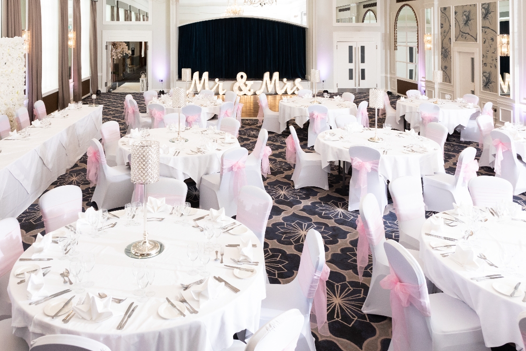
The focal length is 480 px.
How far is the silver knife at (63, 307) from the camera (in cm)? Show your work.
Edges: (74, 295), (52, 318)
Physical size parallel to the image plane ≈ 14.9 cm
Size in the image = sqrt((74 - 52)^2 + (318 - 295)^2) = 32 px
Distance from the camera = focal length * physical size / size in the image = 480 * 14.9 / 32 = 223.5 cm
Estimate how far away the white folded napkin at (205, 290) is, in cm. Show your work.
Edges: (196, 300), (223, 282)
Physical size parallel to the image plane ≈ 15.5 cm
Size in the image = sqrt((223 - 196)^2 + (300 - 282)^2) = 32 px
Distance from the camera = focal length * physical size / size in the image = 480 * 15.5 / 32 = 232.5 cm
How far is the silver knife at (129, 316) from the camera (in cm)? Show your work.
Edges: (136, 305), (120, 328)
Physical size parallel to the image plane ≈ 12.9 cm
Size in the image = sqrt((136 - 120)^2 + (328 - 305)^2) = 28 px
Distance from the camera = focal length * physical size / size in the image = 480 * 12.9 / 28 = 221.1 cm
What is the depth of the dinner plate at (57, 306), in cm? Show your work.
Edges: (45, 314), (72, 302)
Physical size parallel to the image plane ≈ 13.9 cm
Size in the image = sqrt((72 - 45)^2 + (314 - 302)^2) = 30 px
Distance from the camera = focal length * physical size / size in the image = 480 * 13.9 / 30 = 222.4 cm
